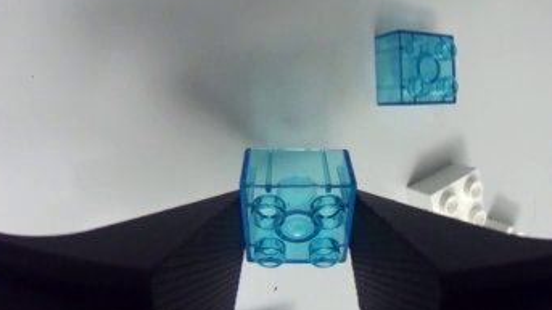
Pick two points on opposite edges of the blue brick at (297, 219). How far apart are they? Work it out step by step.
True span ~ 3.3 cm
Edges: (297, 263), (299, 150)
Span in pixels = sqrt((299 - 297)**2 + (263 - 150)**2) = 113 px
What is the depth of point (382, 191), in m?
0.16
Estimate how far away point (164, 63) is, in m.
0.13
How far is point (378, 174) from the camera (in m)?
0.16
